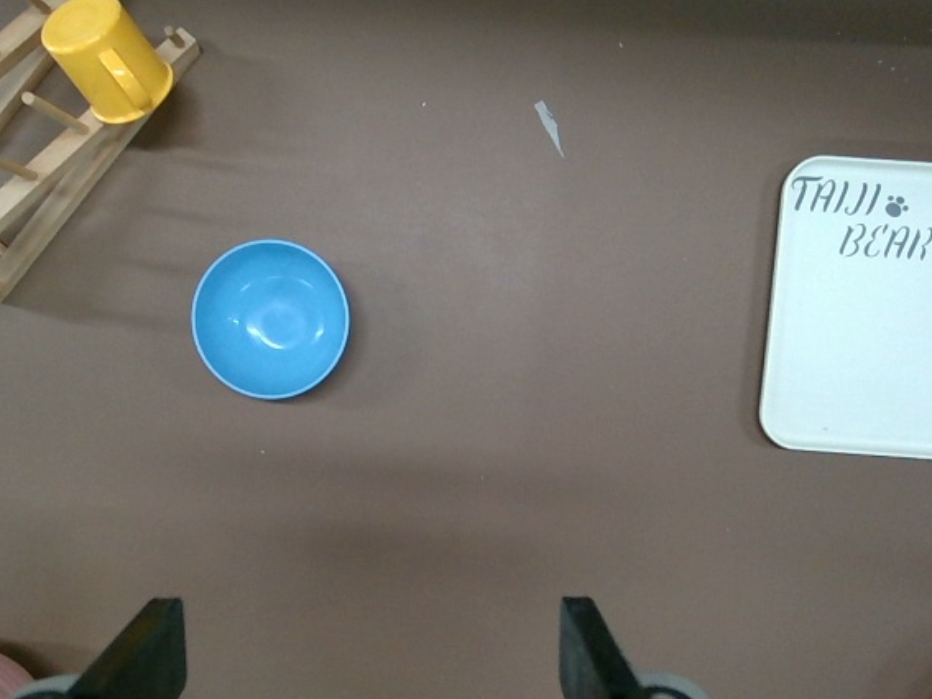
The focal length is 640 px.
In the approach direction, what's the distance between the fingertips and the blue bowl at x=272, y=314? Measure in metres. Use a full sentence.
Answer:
Ignoring sideways offset, the blue bowl at x=272, y=314 is ahead of the fingertips along the gripper's axis by 0.421 m.
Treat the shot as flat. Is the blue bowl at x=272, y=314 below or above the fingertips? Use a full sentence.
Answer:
In the shot, the blue bowl at x=272, y=314 is above the fingertips.
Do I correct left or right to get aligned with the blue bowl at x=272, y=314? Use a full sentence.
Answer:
Compared with the jaws, the blue bowl at x=272, y=314 is off to the left.
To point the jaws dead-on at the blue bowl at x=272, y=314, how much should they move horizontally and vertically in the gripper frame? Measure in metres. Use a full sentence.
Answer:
Aligning the claw with the blue bowl at x=272, y=314 in the gripper's own frame takes 0.120 m to the left and 0.076 m up.
